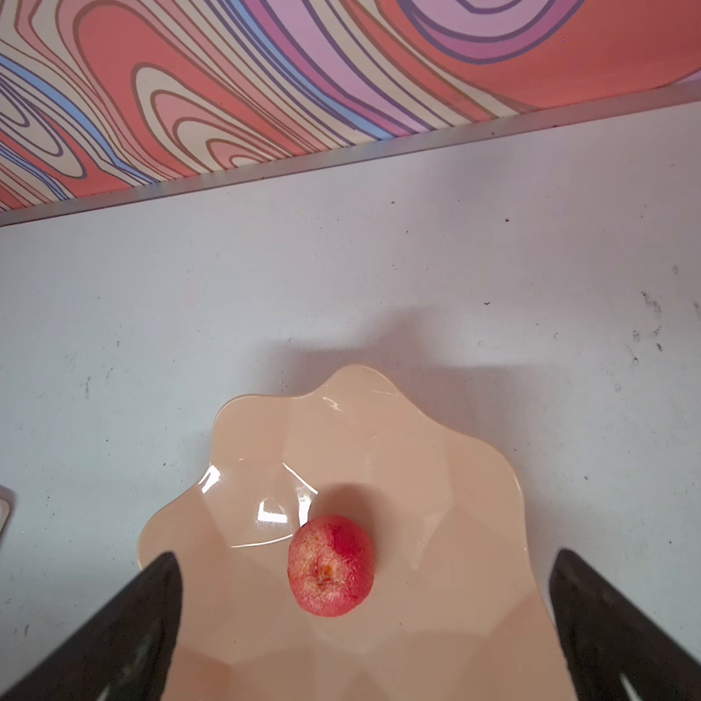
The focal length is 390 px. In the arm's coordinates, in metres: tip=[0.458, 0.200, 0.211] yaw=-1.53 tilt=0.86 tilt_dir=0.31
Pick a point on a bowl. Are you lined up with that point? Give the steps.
Bowl: pixel (450, 631)
Spot straight below the gripper: (441, 528)
Offset right in the picture ≈ 0.001 m
Offset up in the picture ≈ -0.054 m
Picture right, in the arm's axes = (cos(yaw), sin(yaw)) = (cos(-1.53), sin(-1.53)) = (0.041, -0.999)
Picture up, in the arm's axes = (-sin(yaw), cos(yaw)) = (0.999, 0.041)
Move = offset right · picture right + offset up · picture up = 0.001 · (0.041, -0.999) + (-0.054) · (0.999, 0.041) = (-0.054, -0.003) m
Target = tip + move = (0.458, 0.200) + (-0.054, -0.003) = (0.404, 0.197) m
Length of the move = √((-0.054)² + (-0.003)²) = 0.054 m
Lined up (within 0.02 m)? 0.054 ≥ 0.02, so no
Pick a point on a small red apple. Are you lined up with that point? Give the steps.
Small red apple: pixel (329, 548)
Spot straight below the gripper: (441, 528)
Offset right in the picture ≈ -0.064 m
Offset up in the picture ≈ -0.008 m
Picture right, in the arm's axes = (cos(yaw), sin(yaw)) = (cos(-1.53), sin(-1.53)) = (0.041, -0.999)
Picture up, in the arm's axes = (-sin(yaw), cos(yaw)) = (0.999, 0.041)
Move = offset right · picture right + offset up · picture up = -0.064 · (0.041, -0.999) + (-0.008) · (0.999, 0.041) = (-0.011, 0.064) m
Target = tip + move = (0.458, 0.200) + (-0.011, 0.064) = (0.447, 0.264) m
Length of the move = √((-0.011)² + 0.064²) = 0.065 m
Lined up (within 0.02 m)? 0.065 ≥ 0.02, so no
